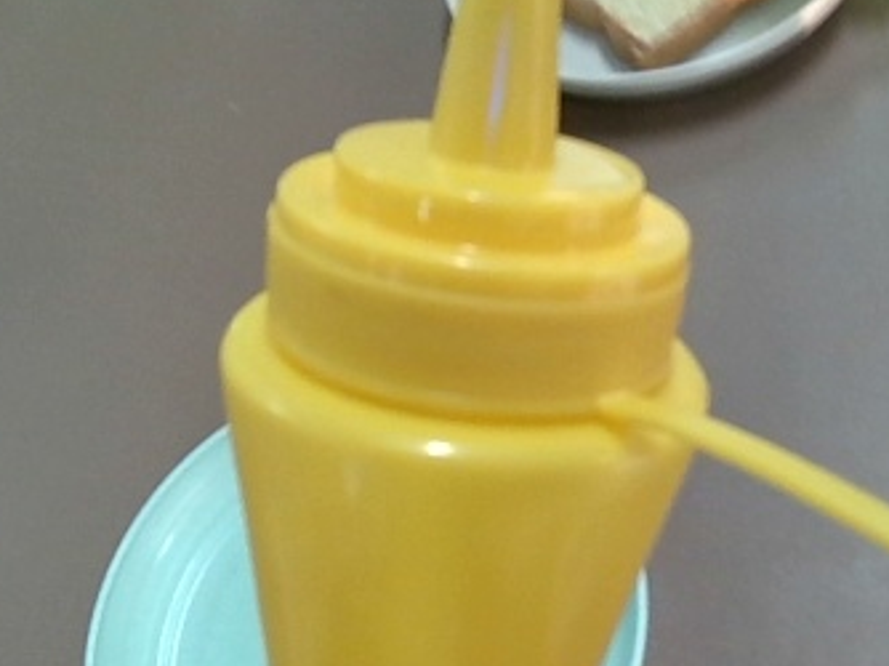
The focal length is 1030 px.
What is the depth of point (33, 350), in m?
0.479
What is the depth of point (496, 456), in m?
0.089
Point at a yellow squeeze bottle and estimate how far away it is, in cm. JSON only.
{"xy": [475, 275], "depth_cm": 8.5}
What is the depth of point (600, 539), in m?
0.095
